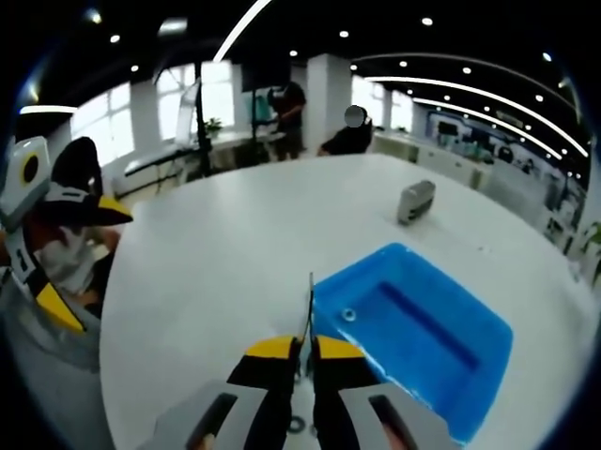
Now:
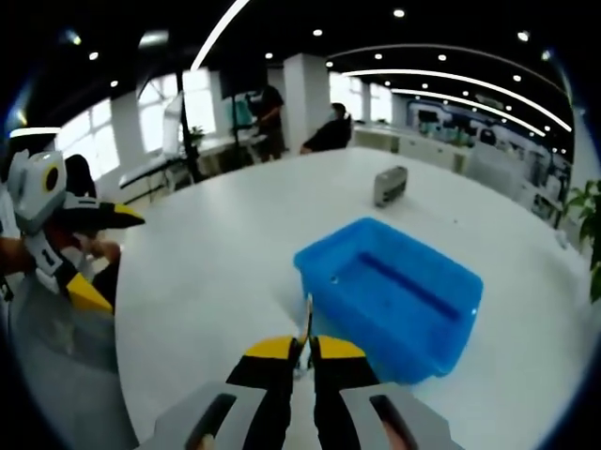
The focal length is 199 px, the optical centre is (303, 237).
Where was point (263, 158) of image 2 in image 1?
[280, 157]
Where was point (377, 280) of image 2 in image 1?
[399, 318]
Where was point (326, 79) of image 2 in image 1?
[349, 82]
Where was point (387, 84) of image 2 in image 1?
[409, 93]
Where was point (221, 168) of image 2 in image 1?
[236, 162]
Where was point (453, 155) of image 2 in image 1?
[471, 170]
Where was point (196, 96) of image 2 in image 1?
[217, 87]
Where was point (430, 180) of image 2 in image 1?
[453, 198]
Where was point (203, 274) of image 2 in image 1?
[198, 288]
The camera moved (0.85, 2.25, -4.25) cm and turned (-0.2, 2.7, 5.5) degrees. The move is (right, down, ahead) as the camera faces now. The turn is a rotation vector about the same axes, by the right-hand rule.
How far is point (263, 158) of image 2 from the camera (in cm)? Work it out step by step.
In image 1: (280, 157)
Lens distortion: too large to triangulate
Depth ≈ 222.9 cm
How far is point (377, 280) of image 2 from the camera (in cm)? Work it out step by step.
In image 1: (399, 318)
Lens distortion: too large to triangulate
Depth ≈ 22.6 cm
